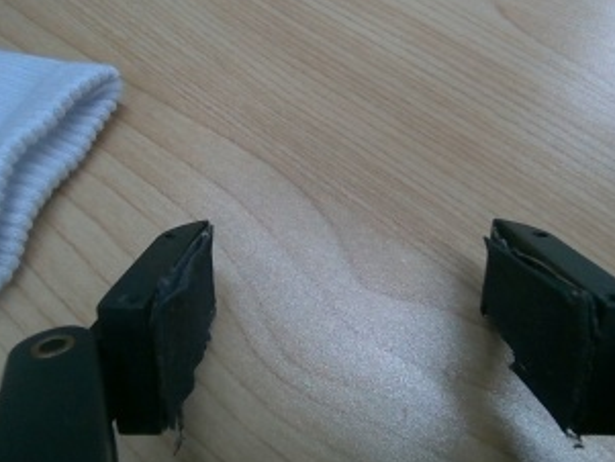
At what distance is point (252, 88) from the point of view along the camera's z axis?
0.137 meters

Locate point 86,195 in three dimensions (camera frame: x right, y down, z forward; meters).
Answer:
(-0.061, -0.010, 0.122)

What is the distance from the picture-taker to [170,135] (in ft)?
0.426

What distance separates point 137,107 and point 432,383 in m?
0.113

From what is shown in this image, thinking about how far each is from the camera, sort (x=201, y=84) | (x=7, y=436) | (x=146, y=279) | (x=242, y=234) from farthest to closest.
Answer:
(x=201, y=84)
(x=242, y=234)
(x=146, y=279)
(x=7, y=436)

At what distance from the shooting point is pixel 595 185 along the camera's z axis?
121 mm

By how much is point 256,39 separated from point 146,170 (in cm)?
5.8

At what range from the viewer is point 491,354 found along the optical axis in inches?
4.03

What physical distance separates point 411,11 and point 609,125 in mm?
73

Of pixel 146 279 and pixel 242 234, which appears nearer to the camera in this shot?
pixel 146 279

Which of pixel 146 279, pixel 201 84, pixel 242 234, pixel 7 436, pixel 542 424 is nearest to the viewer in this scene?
pixel 7 436

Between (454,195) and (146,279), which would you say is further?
(454,195)

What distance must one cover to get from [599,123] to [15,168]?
163 millimetres

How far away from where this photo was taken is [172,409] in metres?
0.070

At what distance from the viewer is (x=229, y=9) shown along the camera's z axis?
0.500ft

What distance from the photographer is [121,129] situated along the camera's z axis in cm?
13.1

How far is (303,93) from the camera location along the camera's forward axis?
0.136 meters

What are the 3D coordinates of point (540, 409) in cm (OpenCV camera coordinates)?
(5.1, 3.9, 9.7)

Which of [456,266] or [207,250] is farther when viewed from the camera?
[456,266]

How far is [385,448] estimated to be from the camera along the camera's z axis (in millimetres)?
95

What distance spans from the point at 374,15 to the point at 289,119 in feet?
0.173

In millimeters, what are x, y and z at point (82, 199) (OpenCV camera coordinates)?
(-61, -9, 122)

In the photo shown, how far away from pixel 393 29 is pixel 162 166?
0.288 feet
